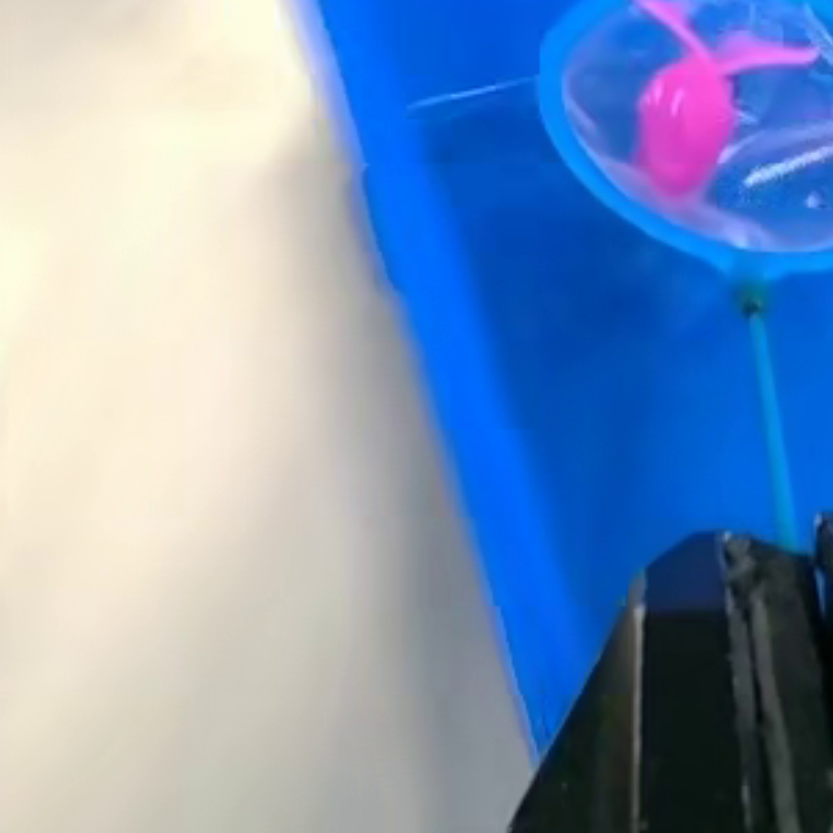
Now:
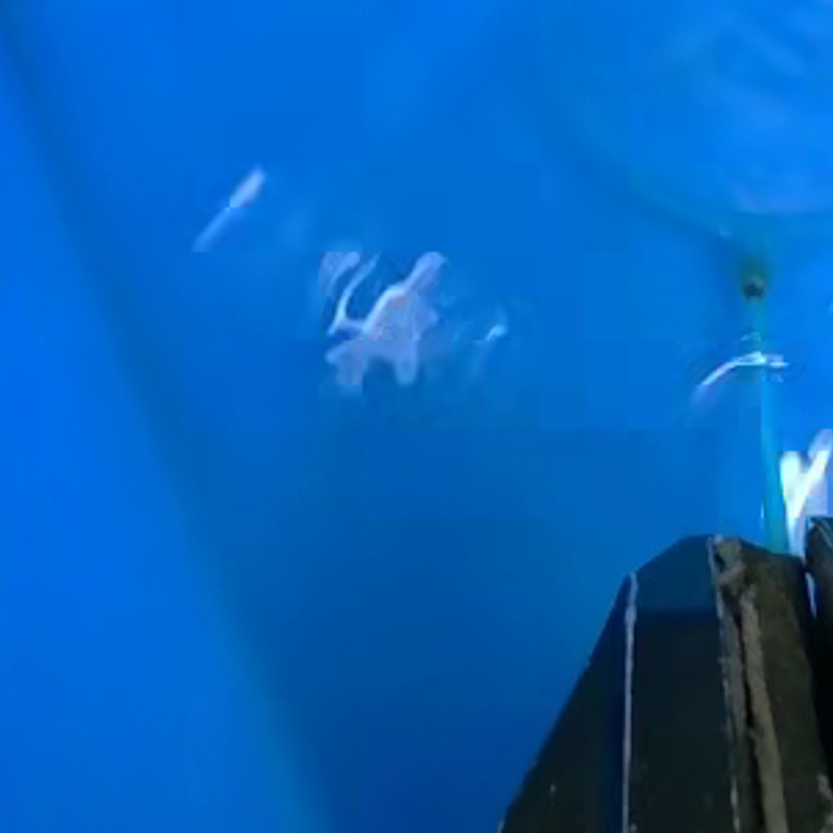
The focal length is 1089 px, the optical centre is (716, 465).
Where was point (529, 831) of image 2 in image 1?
on the gripper
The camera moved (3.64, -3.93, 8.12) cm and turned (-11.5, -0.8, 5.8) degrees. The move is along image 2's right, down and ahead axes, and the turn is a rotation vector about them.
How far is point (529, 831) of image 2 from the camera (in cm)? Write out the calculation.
Match in image 1: it moves with the camera, so can't triangulate
Depth by eye ≈ 6.2 cm
